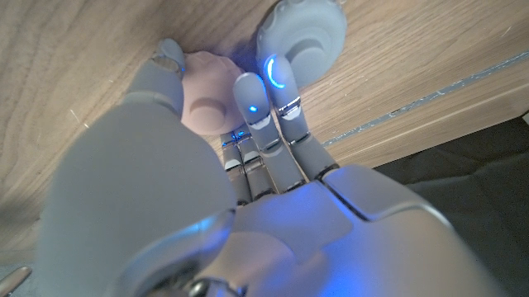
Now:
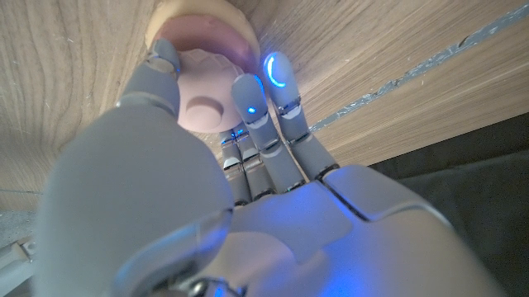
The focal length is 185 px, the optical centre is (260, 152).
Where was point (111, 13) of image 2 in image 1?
[40, 140]
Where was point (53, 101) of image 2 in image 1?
out of view
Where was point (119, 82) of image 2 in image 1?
[40, 172]
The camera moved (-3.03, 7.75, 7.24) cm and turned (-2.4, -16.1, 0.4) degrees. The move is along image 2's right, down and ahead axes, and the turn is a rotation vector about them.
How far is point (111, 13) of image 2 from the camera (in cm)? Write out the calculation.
Same point in image 1: (40, 140)
Lens distortion: small, but non-square pixels can throw off triangulation
Estimated depth ≈ 13.5 cm
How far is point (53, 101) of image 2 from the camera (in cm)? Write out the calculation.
Same point in image 1: out of view, so can't triangulate
Estimated depth ≈ 20.1 cm
